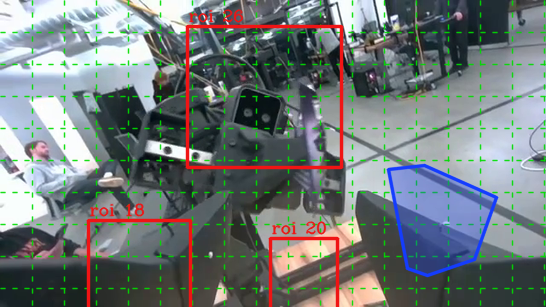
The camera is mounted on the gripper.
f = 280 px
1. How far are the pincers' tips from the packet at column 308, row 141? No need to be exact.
2 inches
